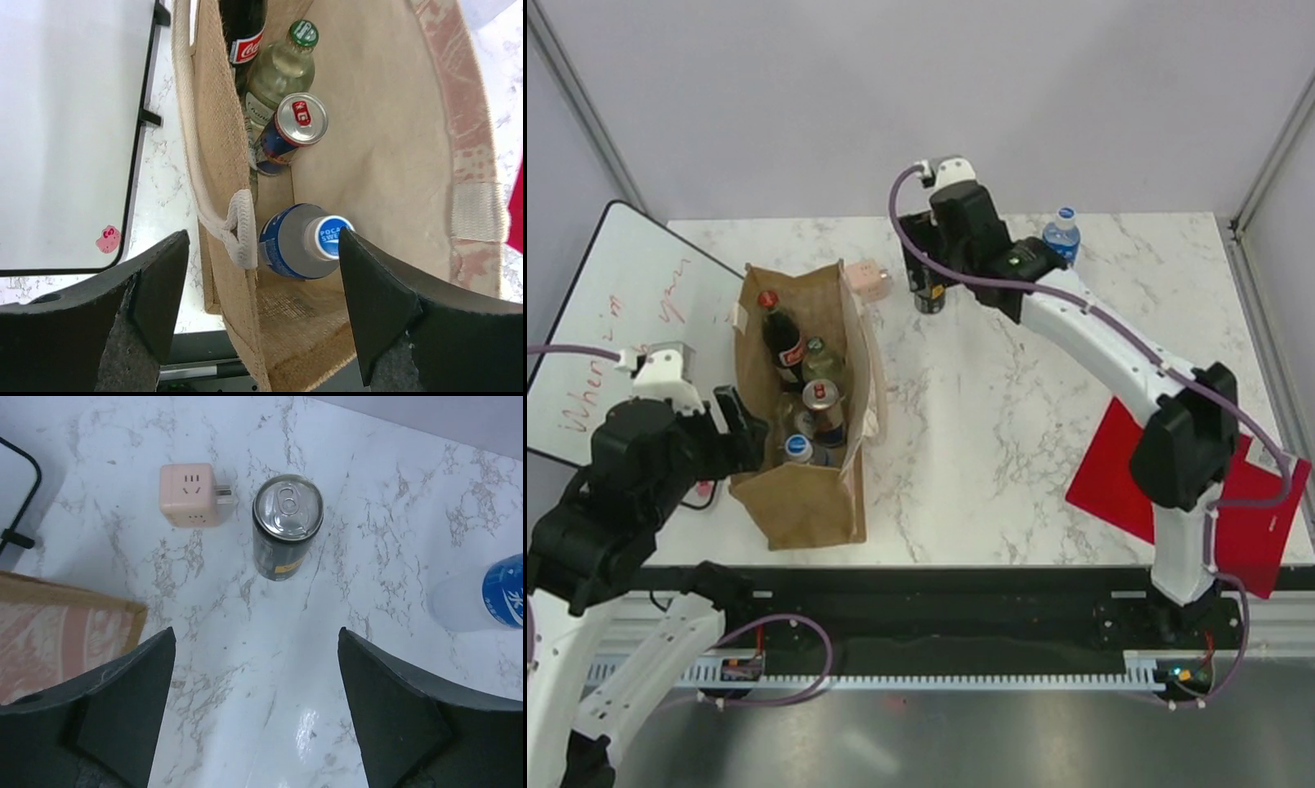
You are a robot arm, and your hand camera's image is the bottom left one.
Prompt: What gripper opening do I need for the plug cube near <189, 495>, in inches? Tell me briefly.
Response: The physical width of the plug cube near <189, 495> comes out to 3.2in.

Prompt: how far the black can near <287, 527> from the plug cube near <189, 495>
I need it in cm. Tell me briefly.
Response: The estimated distance from the plug cube near <189, 495> to the black can near <287, 527> is 15.0cm.

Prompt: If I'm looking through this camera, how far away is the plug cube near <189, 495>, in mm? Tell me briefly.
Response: The estimated depth of the plug cube near <189, 495> from the camera is 342mm.

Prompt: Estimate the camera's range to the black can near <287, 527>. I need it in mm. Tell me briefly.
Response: Relative to the camera, the black can near <287, 527> sits at a depth of 240mm.

